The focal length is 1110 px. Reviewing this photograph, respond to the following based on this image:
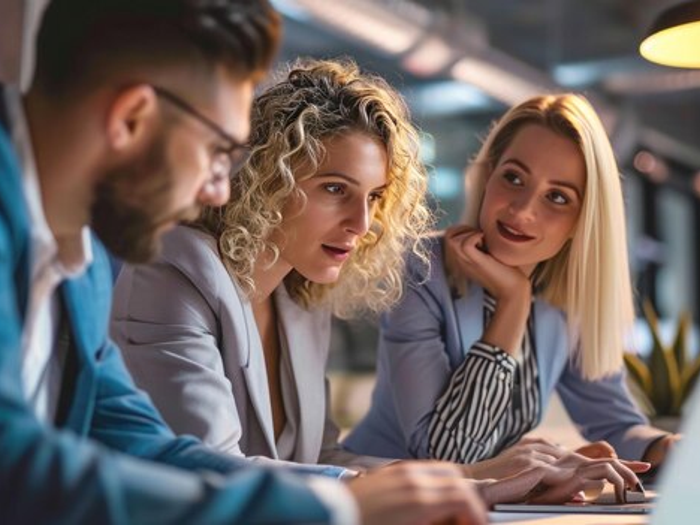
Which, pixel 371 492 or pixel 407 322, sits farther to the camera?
pixel 407 322

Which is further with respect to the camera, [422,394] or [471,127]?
[471,127]

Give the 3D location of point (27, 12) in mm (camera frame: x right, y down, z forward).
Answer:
(-1119, -867, 3847)

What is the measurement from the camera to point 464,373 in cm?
234

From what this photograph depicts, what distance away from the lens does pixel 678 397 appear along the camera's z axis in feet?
10.1

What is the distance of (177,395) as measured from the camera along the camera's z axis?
1.81 metres

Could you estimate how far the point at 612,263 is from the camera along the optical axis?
8.31 feet

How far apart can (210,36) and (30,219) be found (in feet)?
0.81

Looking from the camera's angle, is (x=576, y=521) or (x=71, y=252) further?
(x=576, y=521)

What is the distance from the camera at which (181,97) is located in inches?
42.2

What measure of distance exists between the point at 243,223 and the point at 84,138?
1018 millimetres

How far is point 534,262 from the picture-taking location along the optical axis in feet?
8.45

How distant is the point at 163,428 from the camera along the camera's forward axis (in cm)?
142

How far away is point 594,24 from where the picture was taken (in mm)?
9234

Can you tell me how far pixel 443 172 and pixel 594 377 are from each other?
779 cm

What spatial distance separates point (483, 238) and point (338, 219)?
0.58m

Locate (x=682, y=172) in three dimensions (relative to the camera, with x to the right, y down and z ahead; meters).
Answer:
(4.06, -1.09, 13.44)

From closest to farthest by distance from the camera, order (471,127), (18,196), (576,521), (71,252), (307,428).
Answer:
(18,196)
(71,252)
(576,521)
(307,428)
(471,127)

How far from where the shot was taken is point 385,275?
244 centimetres

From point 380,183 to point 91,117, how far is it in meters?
1.17

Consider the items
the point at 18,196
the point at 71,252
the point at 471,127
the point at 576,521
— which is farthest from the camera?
the point at 471,127

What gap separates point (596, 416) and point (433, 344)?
517mm

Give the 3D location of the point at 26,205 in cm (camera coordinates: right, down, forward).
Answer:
(-30, -5, 103)
